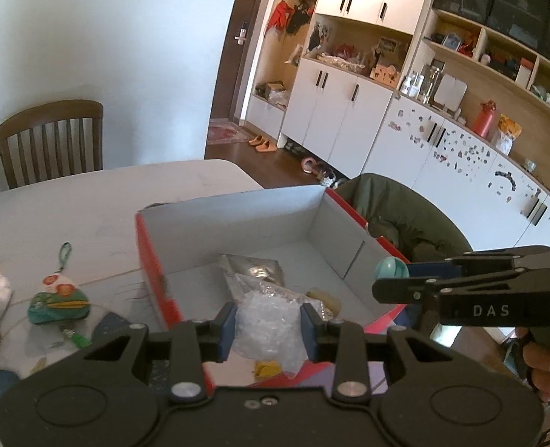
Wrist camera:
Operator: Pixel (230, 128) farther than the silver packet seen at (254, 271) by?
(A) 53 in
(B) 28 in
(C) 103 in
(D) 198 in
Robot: C
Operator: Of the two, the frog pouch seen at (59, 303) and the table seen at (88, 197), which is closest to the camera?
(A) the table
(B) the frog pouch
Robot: B
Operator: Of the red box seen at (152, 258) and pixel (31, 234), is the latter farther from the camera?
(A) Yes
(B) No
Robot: A
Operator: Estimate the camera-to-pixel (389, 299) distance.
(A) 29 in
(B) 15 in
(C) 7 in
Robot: C
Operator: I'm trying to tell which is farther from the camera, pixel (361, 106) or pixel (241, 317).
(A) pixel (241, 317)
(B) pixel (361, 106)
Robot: B
